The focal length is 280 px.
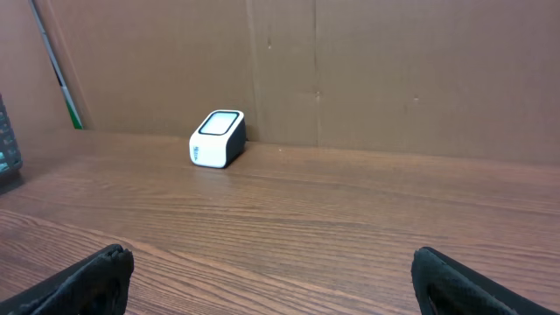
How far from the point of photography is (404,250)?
34.6 centimetres

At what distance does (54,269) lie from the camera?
1.171 ft

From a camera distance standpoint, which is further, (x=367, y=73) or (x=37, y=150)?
(x=37, y=150)

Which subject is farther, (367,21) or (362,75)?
(362,75)

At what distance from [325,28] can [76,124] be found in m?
0.907

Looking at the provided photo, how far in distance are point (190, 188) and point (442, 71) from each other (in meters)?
0.506

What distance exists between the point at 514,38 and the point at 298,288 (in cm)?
51.5

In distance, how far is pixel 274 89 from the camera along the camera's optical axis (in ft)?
2.113

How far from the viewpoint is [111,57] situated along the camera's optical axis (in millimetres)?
791

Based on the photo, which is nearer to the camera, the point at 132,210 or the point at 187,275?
the point at 187,275

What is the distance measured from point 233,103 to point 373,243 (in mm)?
475

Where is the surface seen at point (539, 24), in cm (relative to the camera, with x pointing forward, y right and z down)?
(43.9, 40.7, -20.6)

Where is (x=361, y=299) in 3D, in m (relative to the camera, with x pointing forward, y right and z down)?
(0.289, 0.086, 0.147)

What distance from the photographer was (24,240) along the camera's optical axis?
1.367 ft

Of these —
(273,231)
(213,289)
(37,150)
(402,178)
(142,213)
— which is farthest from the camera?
(37,150)

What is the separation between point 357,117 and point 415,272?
0.534 metres

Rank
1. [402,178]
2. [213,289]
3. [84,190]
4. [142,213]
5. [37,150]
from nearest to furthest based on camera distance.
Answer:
[213,289], [142,213], [402,178], [84,190], [37,150]

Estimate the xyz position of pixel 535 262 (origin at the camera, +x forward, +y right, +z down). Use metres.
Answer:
(0.316, 0.290, 0.120)

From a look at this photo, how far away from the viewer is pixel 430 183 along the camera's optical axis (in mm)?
481

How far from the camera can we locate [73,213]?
18.66 inches

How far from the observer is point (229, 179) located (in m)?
0.541

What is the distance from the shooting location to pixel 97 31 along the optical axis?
0.772 metres

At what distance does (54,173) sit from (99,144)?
170 mm
